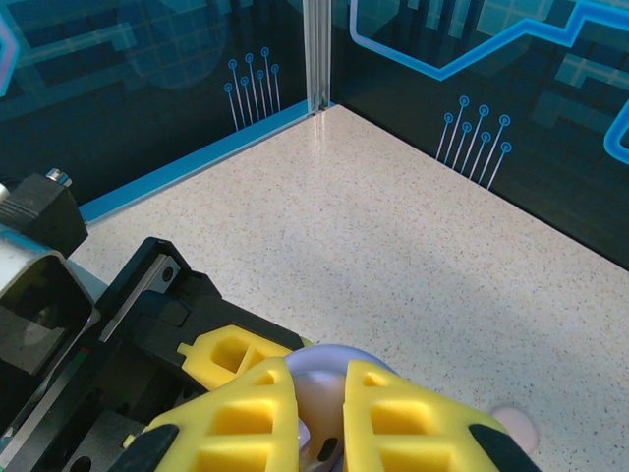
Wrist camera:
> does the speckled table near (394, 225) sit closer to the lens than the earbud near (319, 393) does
no
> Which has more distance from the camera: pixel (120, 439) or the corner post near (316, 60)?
The corner post near (316, 60) is further away.
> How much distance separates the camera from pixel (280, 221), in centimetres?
I'd estimate 62.4 centimetres.
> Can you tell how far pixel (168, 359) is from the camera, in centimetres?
11.9 centimetres or so.
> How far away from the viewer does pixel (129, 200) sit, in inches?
The depth is 26.7 inches.
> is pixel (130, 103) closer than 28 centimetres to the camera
no
